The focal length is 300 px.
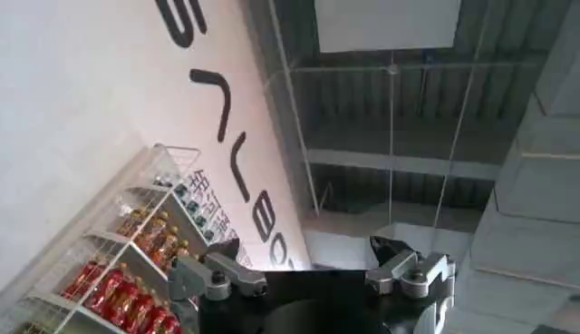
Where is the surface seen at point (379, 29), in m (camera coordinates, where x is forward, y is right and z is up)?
(1.952, 0.579, 0.940)

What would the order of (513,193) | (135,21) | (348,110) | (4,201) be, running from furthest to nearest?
(348,110) > (513,193) > (135,21) > (4,201)

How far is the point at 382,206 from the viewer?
11.217 ft

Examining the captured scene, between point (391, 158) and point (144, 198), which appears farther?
point (391, 158)

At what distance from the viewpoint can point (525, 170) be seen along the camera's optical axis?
6.552 feet

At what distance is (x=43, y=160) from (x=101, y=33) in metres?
0.50

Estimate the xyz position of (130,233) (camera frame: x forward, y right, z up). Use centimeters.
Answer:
(107.1, -59.2, -22.7)

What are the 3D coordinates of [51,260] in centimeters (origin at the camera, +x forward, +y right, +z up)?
(93.9, -77.6, -28.5)

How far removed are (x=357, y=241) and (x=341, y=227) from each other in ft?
0.80

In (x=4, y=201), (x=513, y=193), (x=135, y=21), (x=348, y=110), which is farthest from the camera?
(x=348, y=110)

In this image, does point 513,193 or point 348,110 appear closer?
point 513,193

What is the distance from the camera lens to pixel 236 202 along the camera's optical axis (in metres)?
2.04

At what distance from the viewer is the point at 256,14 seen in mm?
2086

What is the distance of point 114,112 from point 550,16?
2654 mm

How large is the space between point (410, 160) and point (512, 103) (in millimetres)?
926

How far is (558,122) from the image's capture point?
171.1 centimetres

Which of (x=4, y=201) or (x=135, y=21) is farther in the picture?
(x=135, y=21)

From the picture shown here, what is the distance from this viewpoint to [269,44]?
2264mm

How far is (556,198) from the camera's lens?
2046 mm

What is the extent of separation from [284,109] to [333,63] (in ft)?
2.10

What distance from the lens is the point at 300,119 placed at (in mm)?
2859

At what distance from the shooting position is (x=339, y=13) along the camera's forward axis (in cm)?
196.8

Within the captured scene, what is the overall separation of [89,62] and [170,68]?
0.41 meters
